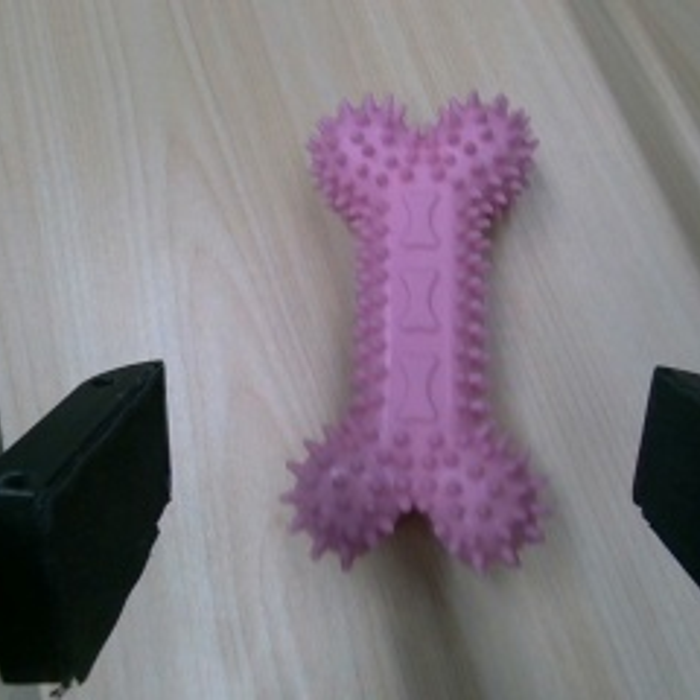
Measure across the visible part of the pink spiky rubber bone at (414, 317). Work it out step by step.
Physical size ≈ 9.3 cm
Edges: (414, 129), (414, 508)
Size in pixels = 508 - 129 = 379 px
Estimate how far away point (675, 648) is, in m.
0.15
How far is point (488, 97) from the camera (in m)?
0.19
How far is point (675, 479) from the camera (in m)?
0.09
